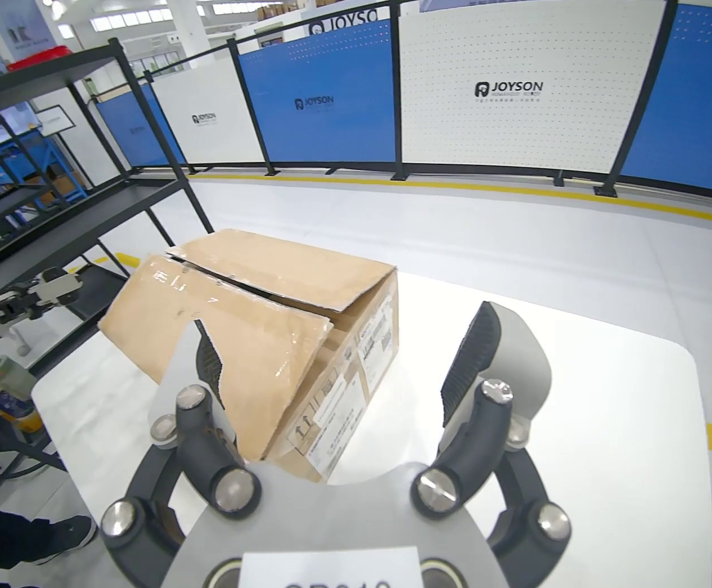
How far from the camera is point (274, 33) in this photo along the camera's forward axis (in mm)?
1973

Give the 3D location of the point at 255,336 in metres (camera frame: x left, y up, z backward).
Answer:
(0.093, -0.040, -0.245)

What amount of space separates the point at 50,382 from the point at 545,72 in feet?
8.34

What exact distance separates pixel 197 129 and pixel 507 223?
124.03 inches

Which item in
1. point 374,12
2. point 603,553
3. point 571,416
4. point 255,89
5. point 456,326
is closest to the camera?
point 603,553

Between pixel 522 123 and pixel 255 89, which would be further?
pixel 255 89

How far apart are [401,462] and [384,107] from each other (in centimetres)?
240.3

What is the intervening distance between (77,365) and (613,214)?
245.0 cm

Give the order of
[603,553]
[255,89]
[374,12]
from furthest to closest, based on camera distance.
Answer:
[255,89], [374,12], [603,553]

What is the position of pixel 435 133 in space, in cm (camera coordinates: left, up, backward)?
(-59.6, 122.0, -206.2)

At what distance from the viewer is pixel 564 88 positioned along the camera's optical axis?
156.7 centimetres

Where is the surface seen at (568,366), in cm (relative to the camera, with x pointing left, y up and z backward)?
(-28.8, -10.1, -37.0)

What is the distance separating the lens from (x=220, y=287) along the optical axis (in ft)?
0.94

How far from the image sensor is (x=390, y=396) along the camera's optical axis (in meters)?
0.38

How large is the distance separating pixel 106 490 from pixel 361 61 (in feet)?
8.36

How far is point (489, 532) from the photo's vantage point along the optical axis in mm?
264

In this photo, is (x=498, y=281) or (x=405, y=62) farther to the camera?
(x=405, y=62)

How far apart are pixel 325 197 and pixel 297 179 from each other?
601 mm

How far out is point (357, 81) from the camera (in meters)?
2.02

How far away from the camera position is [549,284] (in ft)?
4.19

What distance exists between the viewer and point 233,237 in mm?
412

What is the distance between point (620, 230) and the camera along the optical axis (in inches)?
58.41

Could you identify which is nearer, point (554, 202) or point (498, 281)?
point (498, 281)
